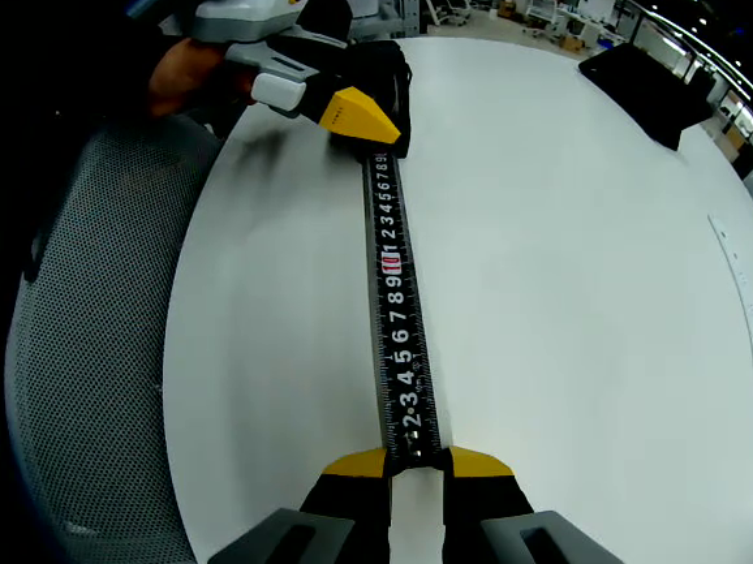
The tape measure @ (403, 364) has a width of 0.9 inches.
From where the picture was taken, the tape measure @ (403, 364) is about 4.7 inches away.
